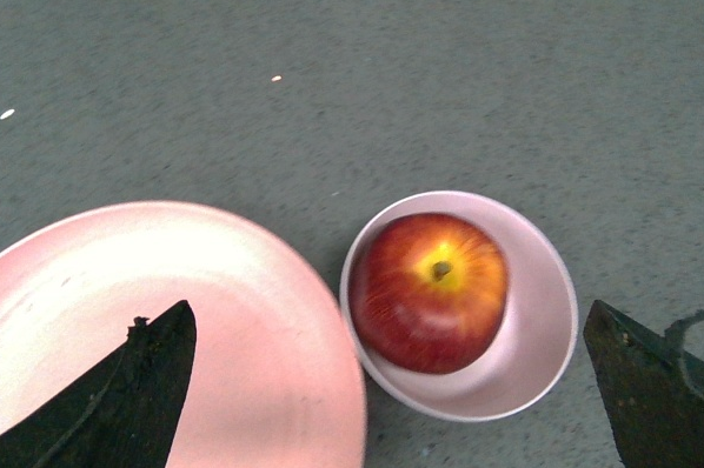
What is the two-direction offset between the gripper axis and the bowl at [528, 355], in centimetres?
9 centimetres to the right and 11 centimetres down to line up with the bowl at [528, 355].
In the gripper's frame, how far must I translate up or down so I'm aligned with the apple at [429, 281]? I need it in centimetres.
The up/down move of the end effector in its own frame that lines it up with the apple at [429, 281] is 6 centimetres down.
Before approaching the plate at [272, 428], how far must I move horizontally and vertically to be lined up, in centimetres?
It needs 4 centimetres to the left and 14 centimetres down.
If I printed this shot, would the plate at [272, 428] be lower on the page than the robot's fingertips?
Yes.
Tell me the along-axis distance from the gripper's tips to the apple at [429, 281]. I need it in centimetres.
About 10 centimetres, forward only.
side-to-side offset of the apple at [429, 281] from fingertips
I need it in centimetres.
3 centimetres to the right.
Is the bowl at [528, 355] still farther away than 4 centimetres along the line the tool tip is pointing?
yes
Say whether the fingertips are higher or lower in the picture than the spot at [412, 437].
In the picture, the fingertips appear higher than the spot at [412, 437].
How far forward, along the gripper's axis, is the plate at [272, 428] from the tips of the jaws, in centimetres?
Approximately 8 centimetres.
